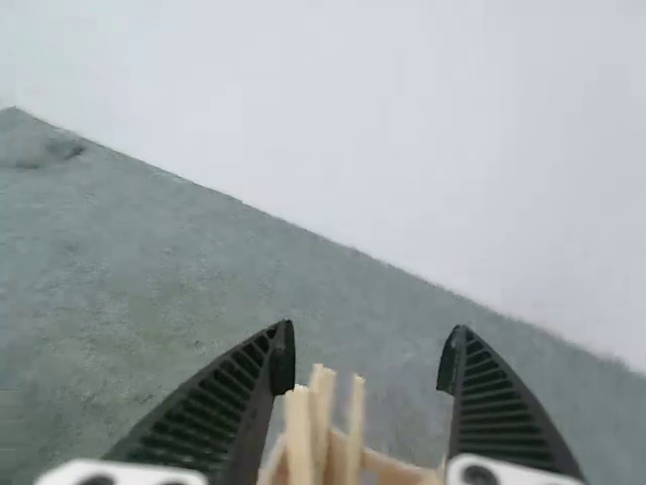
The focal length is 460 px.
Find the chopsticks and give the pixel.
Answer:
(304, 425)

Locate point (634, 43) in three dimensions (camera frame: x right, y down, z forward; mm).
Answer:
(268, -167, 388)

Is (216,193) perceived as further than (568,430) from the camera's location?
Yes

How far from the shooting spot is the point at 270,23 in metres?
0.512

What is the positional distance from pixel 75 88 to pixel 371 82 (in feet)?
1.509

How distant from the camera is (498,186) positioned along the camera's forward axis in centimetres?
49.5

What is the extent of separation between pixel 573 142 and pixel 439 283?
0.682 feet

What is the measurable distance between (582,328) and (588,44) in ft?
1.032

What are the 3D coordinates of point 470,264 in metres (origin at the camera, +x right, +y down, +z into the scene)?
(0.183, 0.029, 0.554)

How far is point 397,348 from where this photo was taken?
452 millimetres

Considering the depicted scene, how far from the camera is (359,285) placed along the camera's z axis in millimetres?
515

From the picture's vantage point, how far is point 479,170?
495 millimetres

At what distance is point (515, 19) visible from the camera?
0.417m

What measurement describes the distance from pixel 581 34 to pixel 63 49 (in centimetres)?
65.0

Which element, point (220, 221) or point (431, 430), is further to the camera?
point (220, 221)

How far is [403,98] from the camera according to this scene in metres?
0.494

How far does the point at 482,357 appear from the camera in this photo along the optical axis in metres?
0.107
